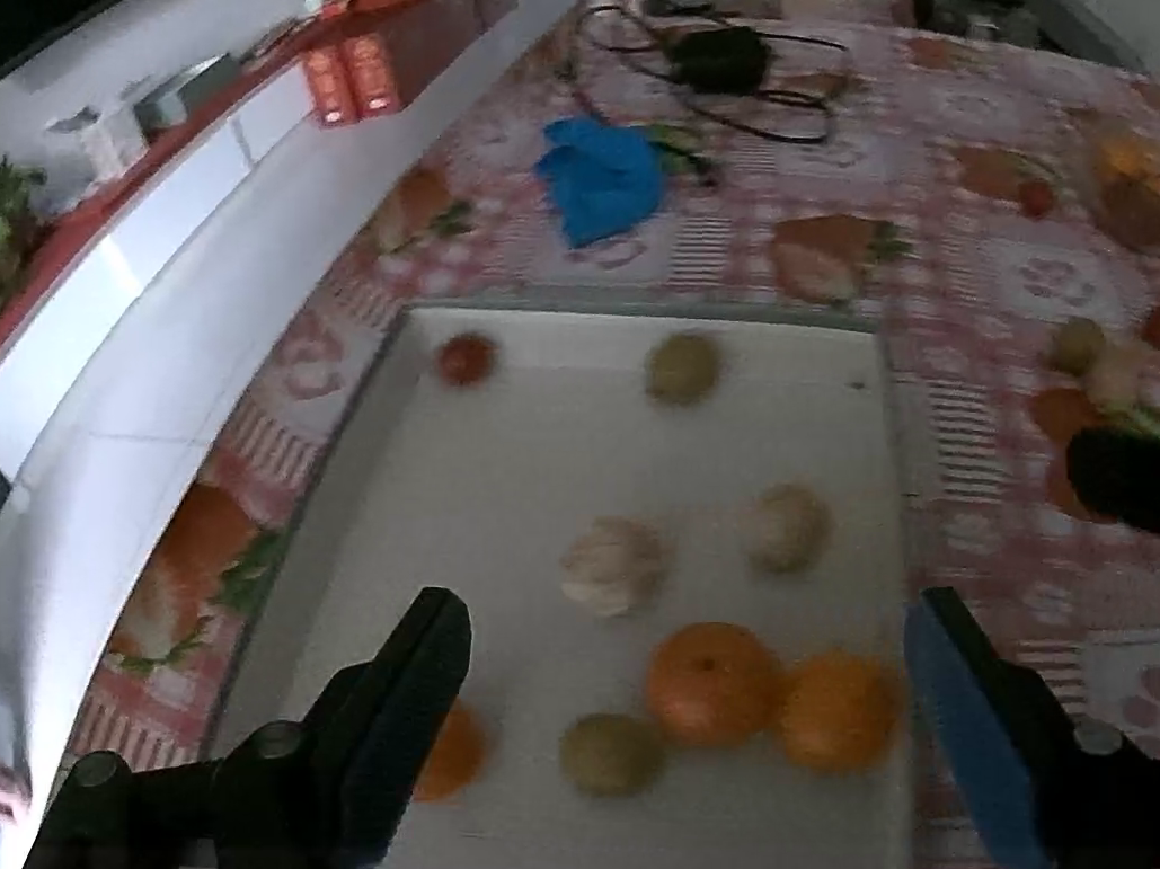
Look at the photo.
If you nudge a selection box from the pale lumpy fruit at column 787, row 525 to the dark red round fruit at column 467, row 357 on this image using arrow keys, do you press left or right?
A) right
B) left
B
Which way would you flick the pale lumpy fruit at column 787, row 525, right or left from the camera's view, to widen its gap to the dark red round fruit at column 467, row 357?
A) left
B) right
B
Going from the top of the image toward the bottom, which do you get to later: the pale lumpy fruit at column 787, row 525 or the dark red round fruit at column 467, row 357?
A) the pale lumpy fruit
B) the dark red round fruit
A
